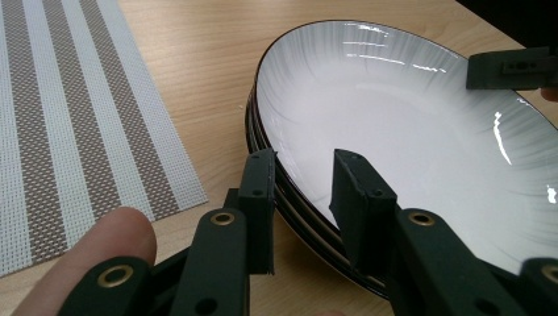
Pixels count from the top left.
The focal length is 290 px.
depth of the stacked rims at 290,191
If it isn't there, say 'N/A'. Roughly 9.2 cm
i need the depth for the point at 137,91 Roughly 17.5 cm
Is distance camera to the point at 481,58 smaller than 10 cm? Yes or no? No
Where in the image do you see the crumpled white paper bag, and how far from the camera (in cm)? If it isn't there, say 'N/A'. N/A
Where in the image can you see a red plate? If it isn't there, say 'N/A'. N/A
